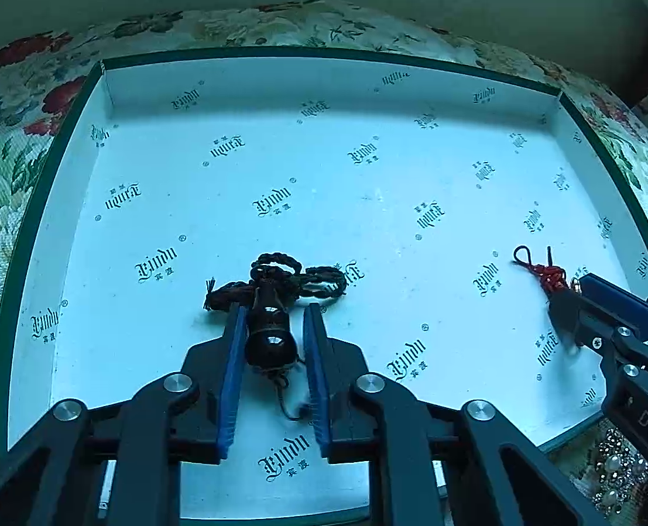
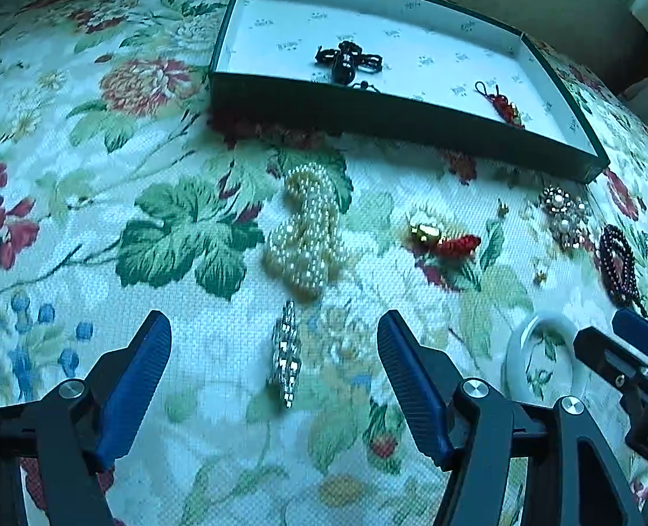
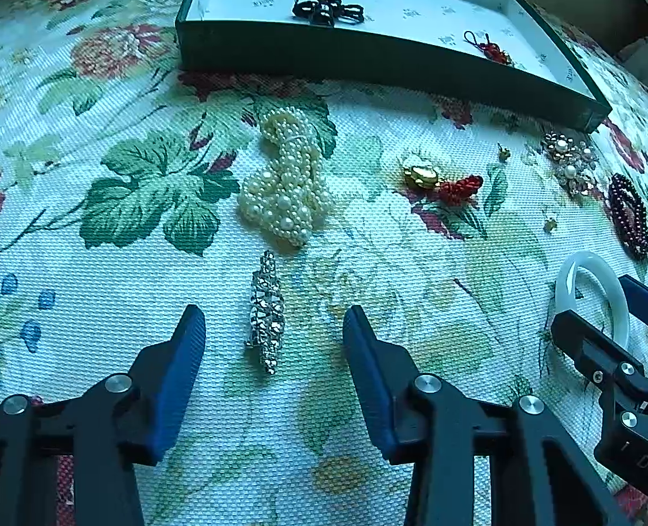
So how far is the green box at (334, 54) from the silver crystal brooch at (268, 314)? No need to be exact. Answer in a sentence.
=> From the green box at (334, 54) to the silver crystal brooch at (268, 314) it is 15 cm.
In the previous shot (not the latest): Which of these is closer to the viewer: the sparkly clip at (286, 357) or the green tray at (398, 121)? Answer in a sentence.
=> From the camera's viewpoint, the closer of the sparkly clip at (286, 357) and the green tray at (398, 121) is the sparkly clip.
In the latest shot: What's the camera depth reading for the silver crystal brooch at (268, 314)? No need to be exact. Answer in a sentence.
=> The silver crystal brooch at (268, 314) has a depth from the camera of 12 cm.
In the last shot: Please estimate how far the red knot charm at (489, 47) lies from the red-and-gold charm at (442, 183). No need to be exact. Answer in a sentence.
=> distance from the red knot charm at (489, 47) to the red-and-gold charm at (442, 183) is roughly 18 cm
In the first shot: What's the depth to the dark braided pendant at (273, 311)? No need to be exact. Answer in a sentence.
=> The depth of the dark braided pendant at (273, 311) is 12 cm.
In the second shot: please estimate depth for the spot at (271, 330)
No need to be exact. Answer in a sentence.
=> The camera is separated from the spot at (271, 330) by 16 cm.
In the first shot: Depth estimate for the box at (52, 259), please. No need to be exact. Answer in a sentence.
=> In camera coordinates, the box at (52, 259) has a depth of 12 cm.
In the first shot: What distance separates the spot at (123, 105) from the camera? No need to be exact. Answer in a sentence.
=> Looking through the camera, the spot at (123, 105) is about 17 cm away.
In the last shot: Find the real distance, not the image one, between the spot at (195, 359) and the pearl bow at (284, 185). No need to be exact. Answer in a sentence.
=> The straight-line distance between the spot at (195, 359) and the pearl bow at (284, 185) is 8 cm.
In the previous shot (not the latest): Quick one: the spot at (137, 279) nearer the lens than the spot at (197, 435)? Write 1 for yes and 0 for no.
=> 0
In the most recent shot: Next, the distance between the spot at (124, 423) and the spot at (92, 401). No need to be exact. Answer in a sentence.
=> As the crow flies, the spot at (124, 423) to the spot at (92, 401) is 1 cm.
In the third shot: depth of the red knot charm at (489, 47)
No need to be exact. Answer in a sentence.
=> Looking through the camera, the red knot charm at (489, 47) is about 24 cm away.
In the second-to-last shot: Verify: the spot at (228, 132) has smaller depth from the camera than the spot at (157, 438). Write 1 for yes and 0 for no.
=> 0
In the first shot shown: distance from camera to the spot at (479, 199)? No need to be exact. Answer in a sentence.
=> From the lens, the spot at (479, 199) is about 19 cm away.
